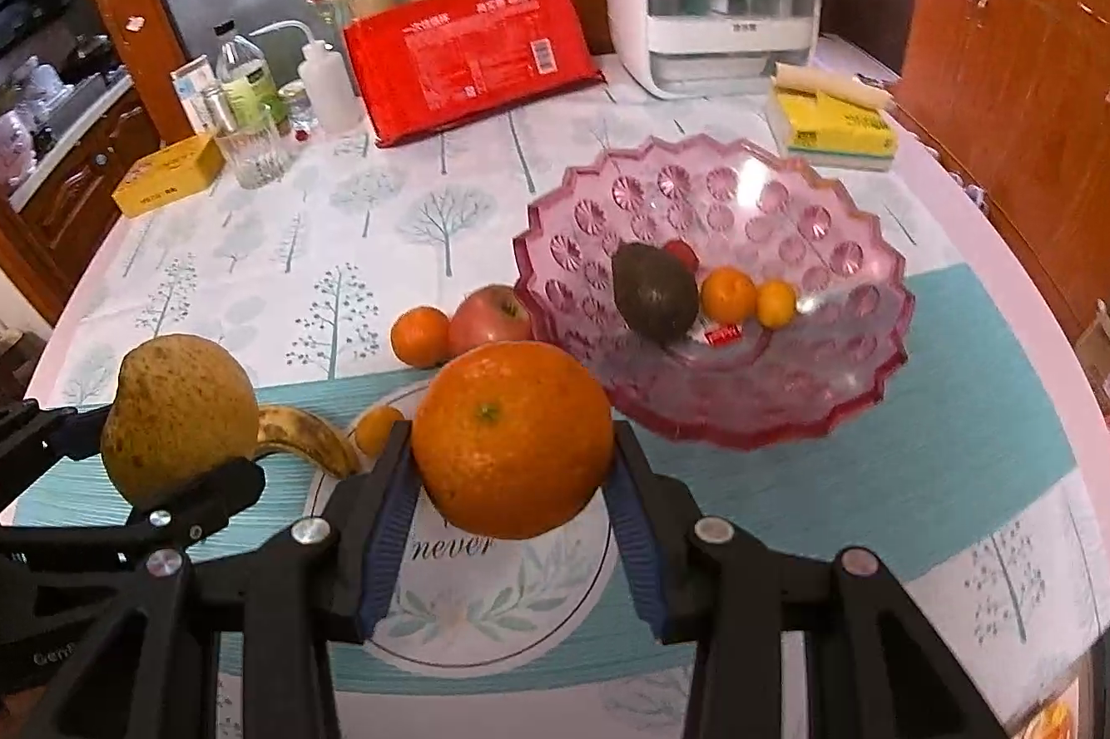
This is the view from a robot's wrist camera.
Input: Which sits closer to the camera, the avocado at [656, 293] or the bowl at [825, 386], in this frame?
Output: the bowl
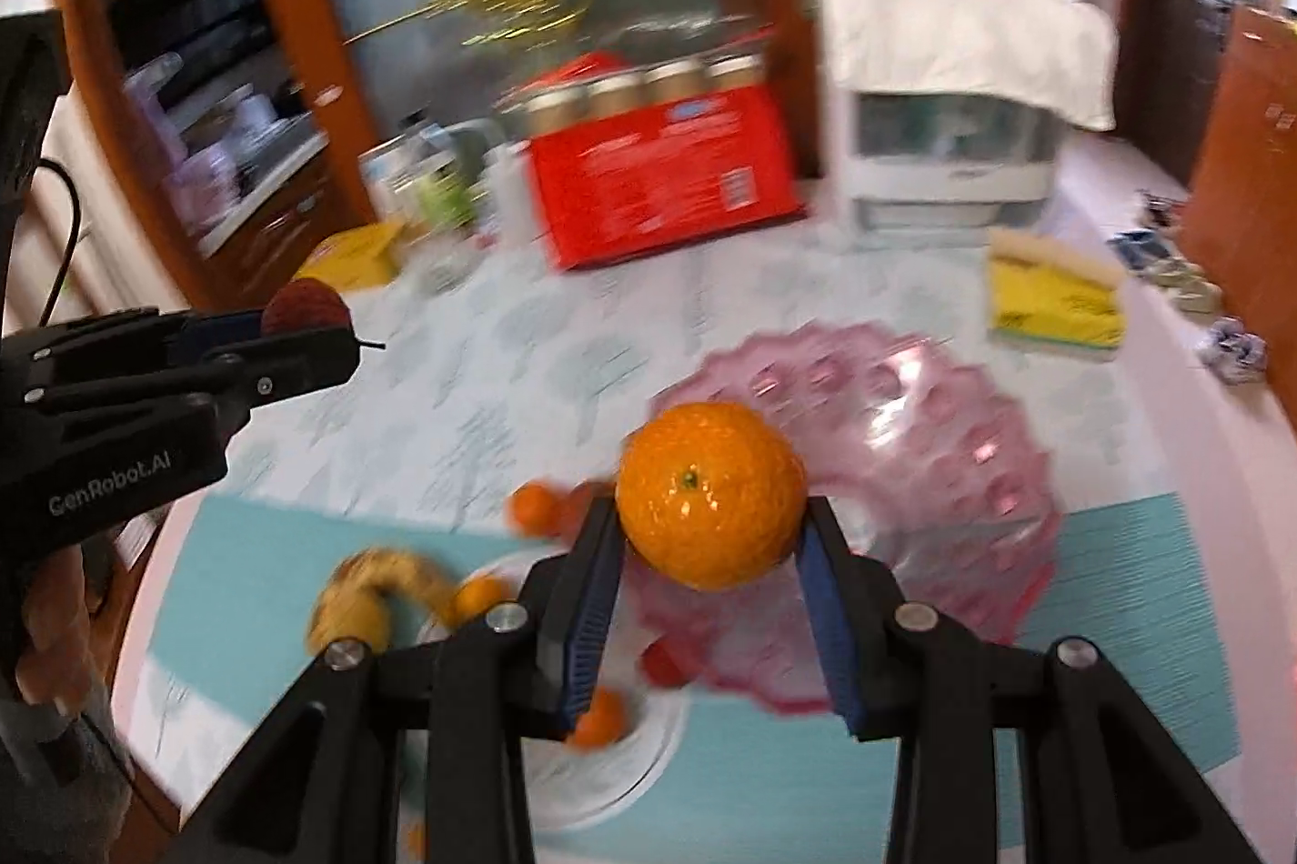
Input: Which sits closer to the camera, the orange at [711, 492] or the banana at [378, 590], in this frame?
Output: the orange
